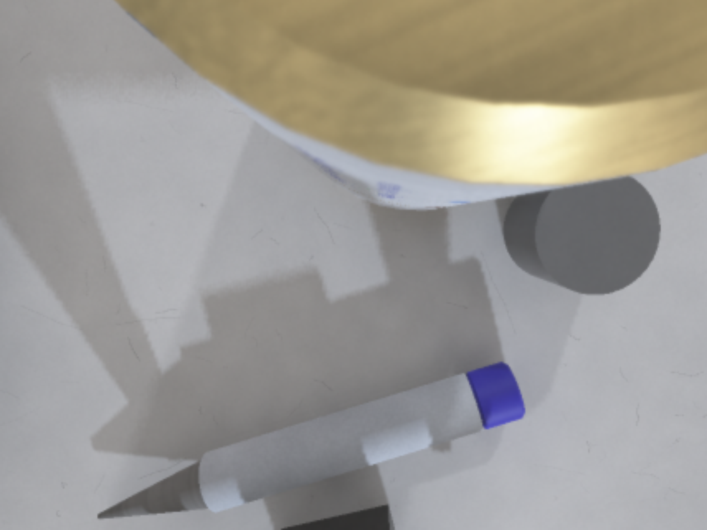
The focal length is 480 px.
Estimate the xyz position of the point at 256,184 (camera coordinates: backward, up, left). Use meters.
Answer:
(-0.139, 0.023, 0.027)

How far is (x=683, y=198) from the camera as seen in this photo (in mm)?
132

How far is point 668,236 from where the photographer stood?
13.3 centimetres

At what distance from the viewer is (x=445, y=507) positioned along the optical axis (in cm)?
14.5

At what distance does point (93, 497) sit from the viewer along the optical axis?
15.0 centimetres

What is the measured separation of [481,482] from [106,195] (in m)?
0.14

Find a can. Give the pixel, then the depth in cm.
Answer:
(517, 65), 2.7 cm

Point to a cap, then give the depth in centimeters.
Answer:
(585, 235), 10.6 centimeters

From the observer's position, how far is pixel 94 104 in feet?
0.46

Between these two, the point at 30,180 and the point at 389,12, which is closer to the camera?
the point at 389,12

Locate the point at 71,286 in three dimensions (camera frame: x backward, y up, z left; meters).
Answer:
(-0.144, -0.006, 0.079)

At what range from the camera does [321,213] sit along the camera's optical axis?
13.8 cm

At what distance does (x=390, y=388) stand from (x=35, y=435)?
105mm

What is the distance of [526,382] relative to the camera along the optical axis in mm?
140

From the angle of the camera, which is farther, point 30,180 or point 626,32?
point 30,180

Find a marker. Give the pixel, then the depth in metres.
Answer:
(336, 444), 0.128 metres

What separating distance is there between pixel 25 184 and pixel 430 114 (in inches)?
5.87

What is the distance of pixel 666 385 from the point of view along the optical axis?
0.450 ft

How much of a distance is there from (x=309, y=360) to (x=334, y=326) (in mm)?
13
